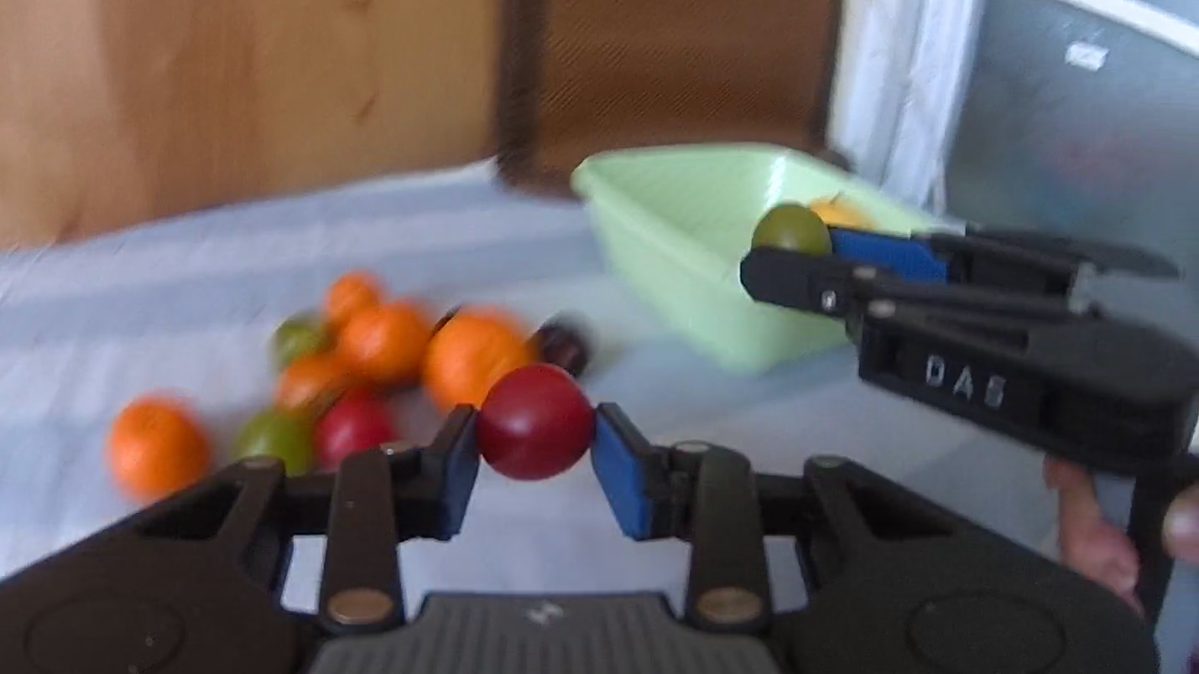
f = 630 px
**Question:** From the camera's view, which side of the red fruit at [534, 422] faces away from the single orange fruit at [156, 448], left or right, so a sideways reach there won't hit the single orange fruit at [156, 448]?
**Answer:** Right

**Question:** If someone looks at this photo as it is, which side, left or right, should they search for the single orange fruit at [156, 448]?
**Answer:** Left

